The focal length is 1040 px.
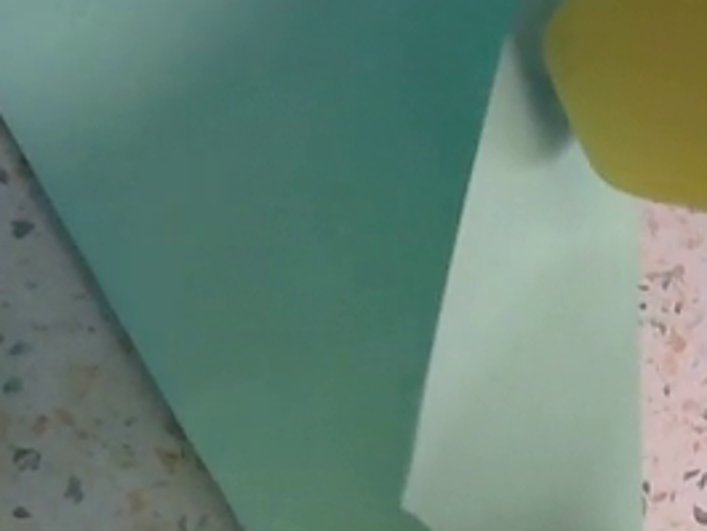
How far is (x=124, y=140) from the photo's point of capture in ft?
0.40

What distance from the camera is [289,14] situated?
0.13 m

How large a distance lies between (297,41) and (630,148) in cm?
6.2

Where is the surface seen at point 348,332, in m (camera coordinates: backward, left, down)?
(-0.129, 0.000, 0.008)

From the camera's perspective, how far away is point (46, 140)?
118mm

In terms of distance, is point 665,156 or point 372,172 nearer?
point 665,156

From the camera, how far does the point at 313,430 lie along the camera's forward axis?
12.6 centimetres

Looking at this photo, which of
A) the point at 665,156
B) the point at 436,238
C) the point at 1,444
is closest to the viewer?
the point at 665,156

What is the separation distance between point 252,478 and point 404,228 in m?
0.04

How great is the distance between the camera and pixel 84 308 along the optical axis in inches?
4.67

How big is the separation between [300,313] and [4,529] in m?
0.04

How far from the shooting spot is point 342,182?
5.13 inches

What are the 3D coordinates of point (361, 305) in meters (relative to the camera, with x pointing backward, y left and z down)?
(-0.130, -0.001, 0.005)

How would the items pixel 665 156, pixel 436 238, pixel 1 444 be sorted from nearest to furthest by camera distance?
pixel 665 156 → pixel 1 444 → pixel 436 238

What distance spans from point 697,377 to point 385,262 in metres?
0.05

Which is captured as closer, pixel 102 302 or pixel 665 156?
pixel 665 156

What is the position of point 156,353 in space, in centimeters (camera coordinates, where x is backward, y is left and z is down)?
(-12.0, 2.1, 1.0)

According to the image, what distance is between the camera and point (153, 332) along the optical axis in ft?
0.40

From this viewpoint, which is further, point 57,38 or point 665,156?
point 57,38

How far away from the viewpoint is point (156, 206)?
12.2cm

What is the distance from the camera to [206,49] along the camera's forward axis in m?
0.13
